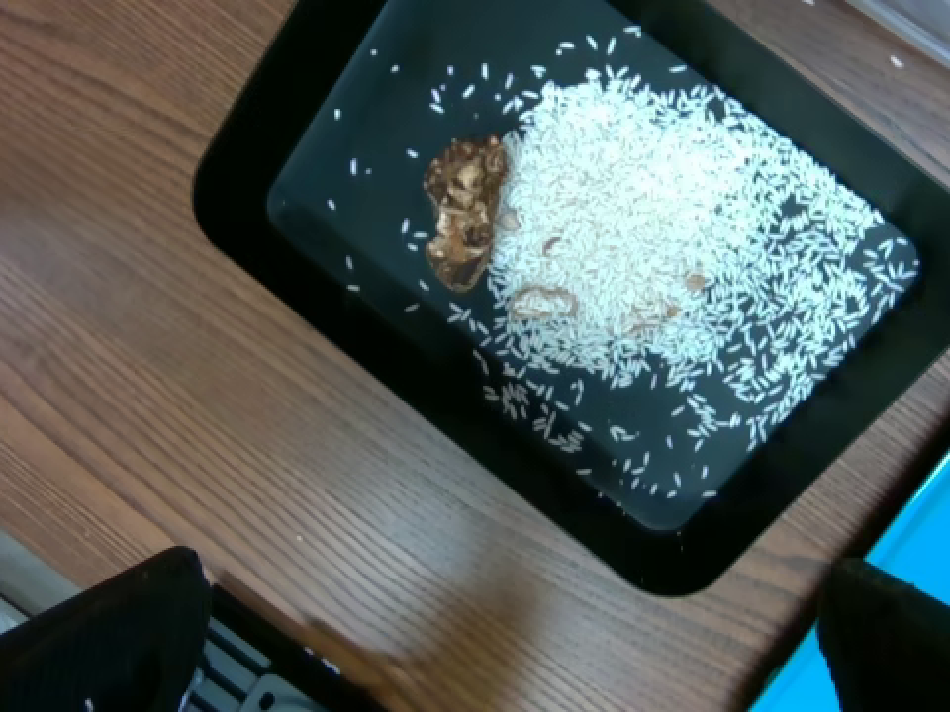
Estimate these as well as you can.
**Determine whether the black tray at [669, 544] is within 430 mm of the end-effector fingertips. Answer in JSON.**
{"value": true}

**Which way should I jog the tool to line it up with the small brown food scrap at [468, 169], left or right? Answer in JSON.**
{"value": "left"}

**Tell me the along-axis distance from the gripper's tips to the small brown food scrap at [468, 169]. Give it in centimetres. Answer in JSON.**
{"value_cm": 19.0}

